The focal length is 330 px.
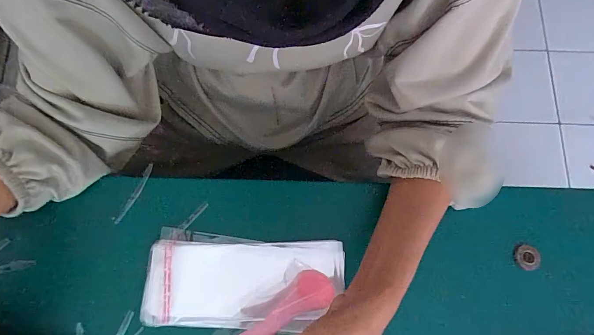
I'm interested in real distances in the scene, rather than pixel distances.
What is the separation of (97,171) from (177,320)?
0.547ft

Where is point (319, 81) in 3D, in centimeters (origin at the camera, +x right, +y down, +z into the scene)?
(2.9, -11.1, 42.7)

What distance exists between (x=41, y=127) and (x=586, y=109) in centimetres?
166.1

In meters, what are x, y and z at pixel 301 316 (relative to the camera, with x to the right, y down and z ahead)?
(0.004, 0.130, 0.287)

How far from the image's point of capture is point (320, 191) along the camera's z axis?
1.387ft

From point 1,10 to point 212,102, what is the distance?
0.758ft

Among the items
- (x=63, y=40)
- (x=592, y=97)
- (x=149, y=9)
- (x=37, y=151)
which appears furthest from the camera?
(x=592, y=97)

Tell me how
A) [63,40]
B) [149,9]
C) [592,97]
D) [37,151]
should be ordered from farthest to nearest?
[592,97] > [37,151] > [63,40] > [149,9]

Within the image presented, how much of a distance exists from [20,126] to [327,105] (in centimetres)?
33.4

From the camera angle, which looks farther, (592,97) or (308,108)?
(592,97)

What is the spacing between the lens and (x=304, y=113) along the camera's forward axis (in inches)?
17.50

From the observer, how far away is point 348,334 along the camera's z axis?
231 mm

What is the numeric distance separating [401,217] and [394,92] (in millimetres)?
122

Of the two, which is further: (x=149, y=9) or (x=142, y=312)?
(x=142, y=312)

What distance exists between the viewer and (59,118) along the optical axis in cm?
30.3

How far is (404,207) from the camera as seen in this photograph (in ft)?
0.932

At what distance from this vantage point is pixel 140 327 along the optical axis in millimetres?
309

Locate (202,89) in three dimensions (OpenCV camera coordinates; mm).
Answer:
(-127, -104, 438)

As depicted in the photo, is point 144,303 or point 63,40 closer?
point 63,40

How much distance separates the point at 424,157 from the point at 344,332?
161 mm

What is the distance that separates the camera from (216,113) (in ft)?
1.505

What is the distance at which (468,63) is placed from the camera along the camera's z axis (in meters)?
0.280

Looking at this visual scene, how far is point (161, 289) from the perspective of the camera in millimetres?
313
